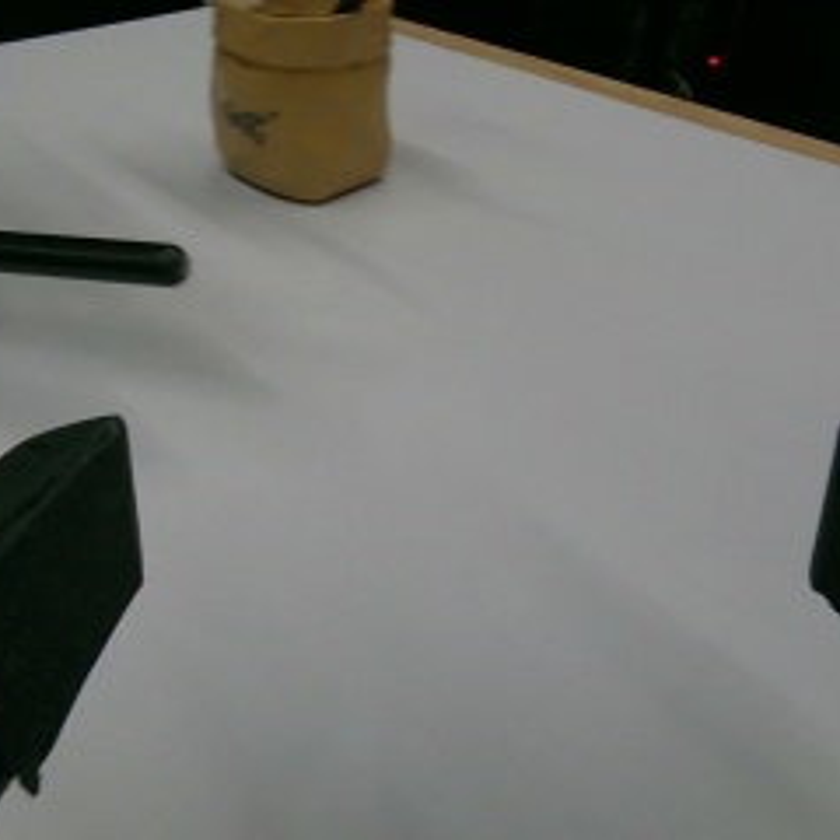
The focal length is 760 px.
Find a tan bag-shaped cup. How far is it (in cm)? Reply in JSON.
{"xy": [299, 61], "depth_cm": 30.0}
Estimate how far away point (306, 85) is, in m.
0.307
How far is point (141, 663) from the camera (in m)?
0.166
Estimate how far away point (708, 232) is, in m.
0.332
